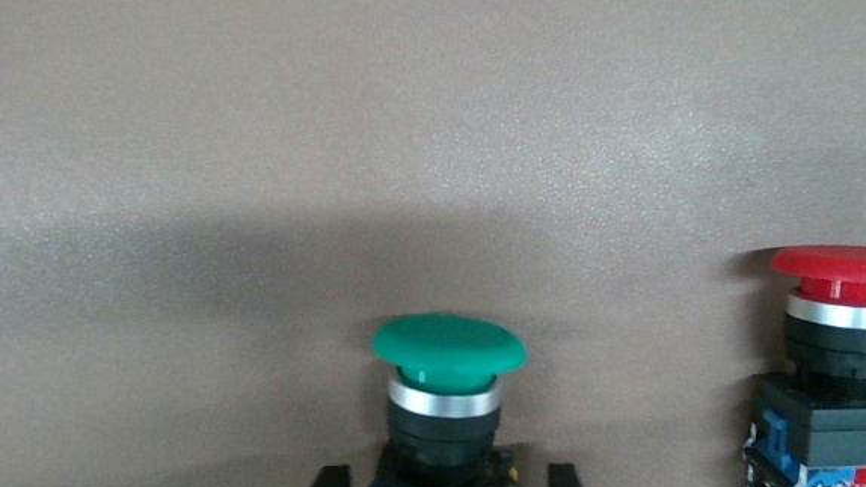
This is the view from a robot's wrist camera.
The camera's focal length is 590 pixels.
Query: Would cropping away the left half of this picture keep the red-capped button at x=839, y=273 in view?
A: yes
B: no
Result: A
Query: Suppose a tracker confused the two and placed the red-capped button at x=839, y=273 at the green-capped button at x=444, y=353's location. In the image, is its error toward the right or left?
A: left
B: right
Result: A
